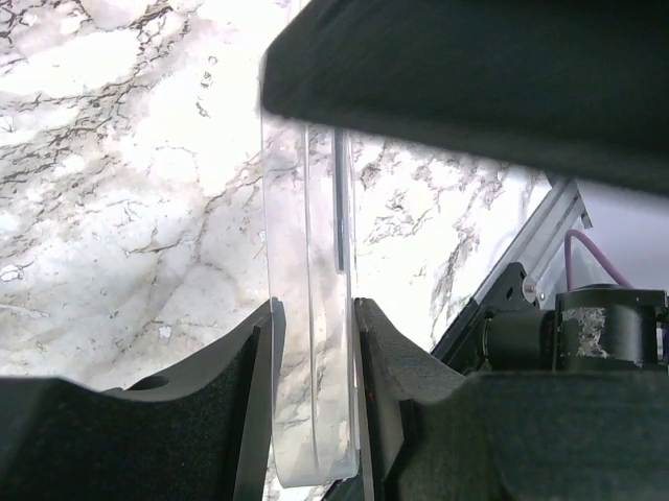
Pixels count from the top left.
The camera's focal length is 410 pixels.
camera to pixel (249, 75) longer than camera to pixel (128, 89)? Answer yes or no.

yes

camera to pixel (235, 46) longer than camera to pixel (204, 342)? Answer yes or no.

yes

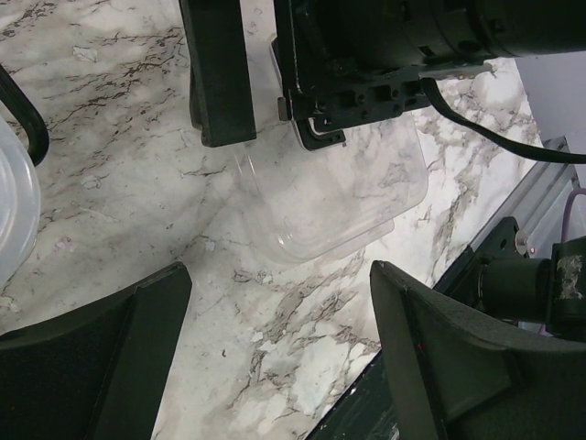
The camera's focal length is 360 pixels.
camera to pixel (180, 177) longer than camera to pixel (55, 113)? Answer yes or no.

yes

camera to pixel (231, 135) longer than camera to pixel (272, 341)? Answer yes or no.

no

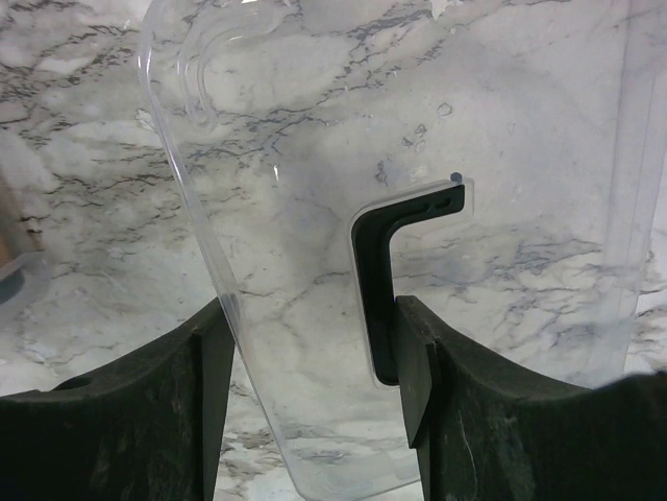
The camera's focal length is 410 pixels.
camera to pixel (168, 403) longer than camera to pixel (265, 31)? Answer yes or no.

no

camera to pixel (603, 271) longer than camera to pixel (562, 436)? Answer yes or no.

yes

